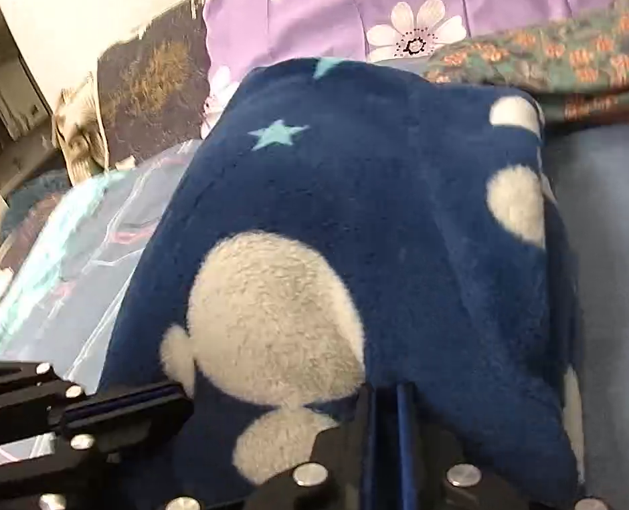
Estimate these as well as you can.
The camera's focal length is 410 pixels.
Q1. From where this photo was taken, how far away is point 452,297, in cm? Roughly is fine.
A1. 11 centimeters

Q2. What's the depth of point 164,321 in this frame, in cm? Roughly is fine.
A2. 15 centimeters

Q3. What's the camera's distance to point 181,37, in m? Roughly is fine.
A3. 1.16 meters

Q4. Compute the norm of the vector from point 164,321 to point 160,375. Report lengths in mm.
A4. 21 millimeters

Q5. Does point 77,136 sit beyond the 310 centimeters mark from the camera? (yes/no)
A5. no

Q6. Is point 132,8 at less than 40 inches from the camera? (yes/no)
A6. no

